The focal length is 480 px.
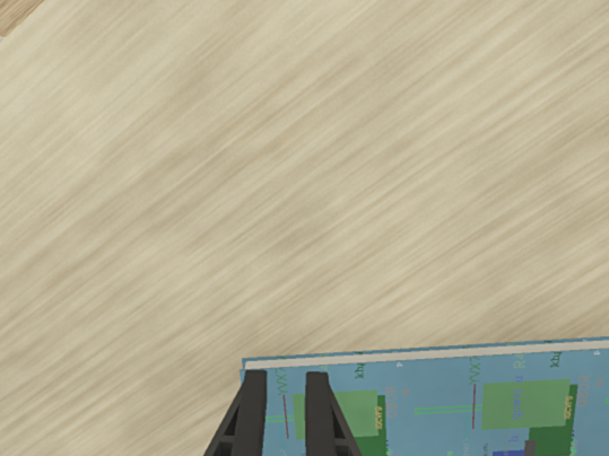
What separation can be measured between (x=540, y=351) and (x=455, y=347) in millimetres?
37

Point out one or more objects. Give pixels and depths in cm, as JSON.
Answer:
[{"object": "book", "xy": [478, 417], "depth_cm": 22.6}]

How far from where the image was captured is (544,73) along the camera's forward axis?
18.9 centimetres

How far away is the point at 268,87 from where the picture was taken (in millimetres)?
189

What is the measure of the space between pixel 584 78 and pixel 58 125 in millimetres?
209

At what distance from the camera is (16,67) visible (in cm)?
18.6

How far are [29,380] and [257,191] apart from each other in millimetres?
146

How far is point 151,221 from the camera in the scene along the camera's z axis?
20.6cm

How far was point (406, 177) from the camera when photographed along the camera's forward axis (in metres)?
0.201

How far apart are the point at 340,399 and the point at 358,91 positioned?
0.136 m

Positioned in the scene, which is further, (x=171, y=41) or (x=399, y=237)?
(x=399, y=237)

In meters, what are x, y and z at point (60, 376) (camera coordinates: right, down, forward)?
(-0.117, 0.071, 0.230)

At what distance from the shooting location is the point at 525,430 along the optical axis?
22.8cm

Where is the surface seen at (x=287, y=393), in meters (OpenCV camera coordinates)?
(-0.008, 0.076, 0.221)

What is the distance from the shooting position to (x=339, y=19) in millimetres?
182

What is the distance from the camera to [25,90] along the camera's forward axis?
18.9cm

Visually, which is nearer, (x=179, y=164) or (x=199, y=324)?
(x=179, y=164)

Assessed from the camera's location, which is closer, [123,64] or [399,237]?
[123,64]
